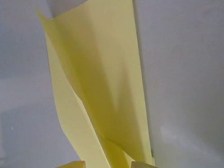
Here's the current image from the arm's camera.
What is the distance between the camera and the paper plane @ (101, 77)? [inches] approx. 5.5 in
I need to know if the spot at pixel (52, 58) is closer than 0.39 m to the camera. yes
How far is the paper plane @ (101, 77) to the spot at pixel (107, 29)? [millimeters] approx. 32 mm
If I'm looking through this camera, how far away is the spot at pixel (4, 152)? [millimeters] approx. 339 mm
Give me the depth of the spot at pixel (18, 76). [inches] approx. 9.3 in
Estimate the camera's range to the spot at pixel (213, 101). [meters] approx. 0.094 m
